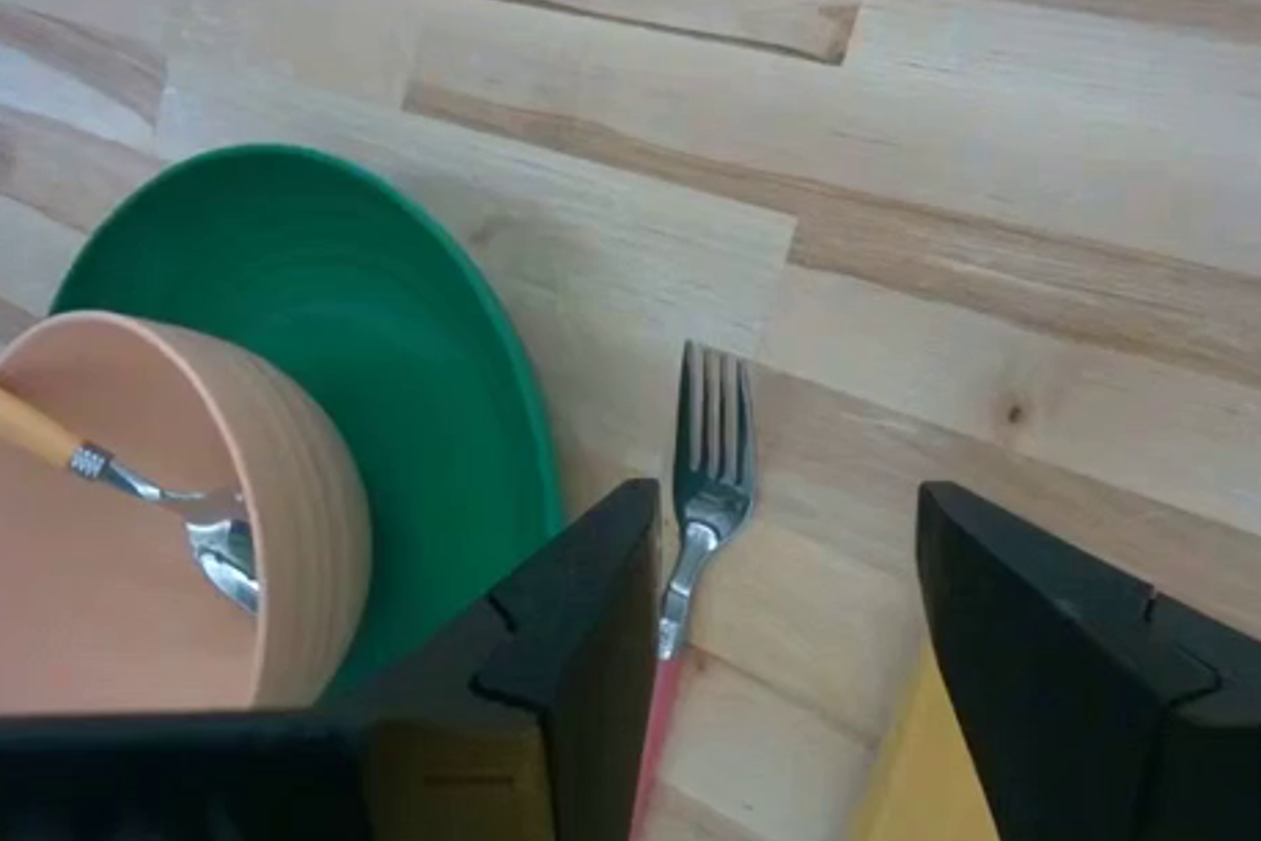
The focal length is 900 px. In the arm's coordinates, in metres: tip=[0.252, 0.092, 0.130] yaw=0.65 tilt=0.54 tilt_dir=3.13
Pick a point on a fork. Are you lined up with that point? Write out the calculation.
Fork: pixel (715, 399)
Where the gripper would land: (998, 420)
Offset right in the picture ≈ -0.081 m
Offset up in the picture ≈ 0.003 m
Picture right, in the arm's axes = (cos(yaw), sin(yaw)) = (cos(0.65), sin(0.65)) = (0.796, 0.605)
Picture up, in the arm's axes = (-sin(yaw), cos(yaw)) = (-0.605, 0.796)
Move = offset right · picture right + offset up · picture up = -0.081 · (0.796, 0.605) + 0.003 · (-0.605, 0.796) = (-0.066, -0.047) m
Goal = tip + move = (0.252, 0.092) + (-0.066, -0.047) = (0.186, 0.045) m
Distance to move = √((-0.066)² + (-0.047)²) = 0.081 m
Lined up (within 0.02 m)? 0.081 ≥ 0.02, so no
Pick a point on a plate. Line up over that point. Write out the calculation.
Plate: pixel (270, 248)
Where the gripper would land: (998, 420)
Offset right in the picture ≈ -0.253 m
Offset up in the picture ≈ 0.053 m
Picture right, in the arm's axes = (cos(yaw), sin(yaw)) = (cos(0.65), sin(0.65)) = (0.796, 0.605)
Picture up, in the arm's axes = (-sin(yaw), cos(yaw)) = (-0.605, 0.796)
Move = offset right · picture right + offset up · picture up = -0.253 · (0.796, 0.605) + 0.053 · (-0.605, 0.796) = (-0.233, -0.111) m
Goal = tip + move = (0.252, 0.092) + (-0.233, -0.111) = (0.019, -0.019) m
Distance to move = √((-0.233)² + (-0.111)²) = 0.258 m
Lined up before the move (within 0.02 m)? 0.258 ≥ 0.02, so no
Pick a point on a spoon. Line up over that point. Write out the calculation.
Spoon: pixel (196, 507)
Where the gripper would land: (998, 420)
Offset right in the picture ≈ -0.260 m
Offset up in the picture ≈ -0.038 m
Picture right, in the arm's axes = (cos(yaw), sin(yaw)) = (cos(0.65), sin(0.65)) = (0.796, 0.605)
Picture up, in the arm's axes = (-sin(yaw), cos(yaw)) = (-0.605, 0.796)
Move = offset right · picture right + offset up · picture up = -0.260 · (0.796, 0.605) + (-0.038) · (-0.605, 0.796) = (-0.184, -0.188) m
Goal = tip + move = (0.252, 0.092) + (-0.184, -0.188) = (0.068, -0.096) m
Distance to move = √((-0.184)² + (-0.188)²) = 0.263 m
Lined up before the move (within 0.02 m)? 0.263 ≥ 0.02, so no
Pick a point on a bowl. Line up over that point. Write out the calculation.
Bowl: pixel (100, 630)
Where the gripper would land: (998, 420)
Offset right in the picture ≈ -0.309 m
Offset up in the picture ≈ -0.087 m
Picture right, in the arm's axes = (cos(yaw), sin(yaw)) = (cos(0.65), sin(0.65)) = (0.796, 0.605)
Picture up, in the arm's axes = (-sin(yaw), cos(yaw)) = (-0.605, 0.796)
Move = offset right · picture right + offset up · picture up = -0.309 · (0.796, 0.605) + (-0.087) · (-0.605, 0.796) = (-0.193, -0.256) m
Goal = tip + move = (0.252, 0.092) + (-0.193, -0.256) = (0.059, -0.164) m
Distance to move = √((-0.193)² + (-0.256)²) = 0.321 m
Lined up before the move (within 0.02 m)? 0.321 ≥ 0.02, so no
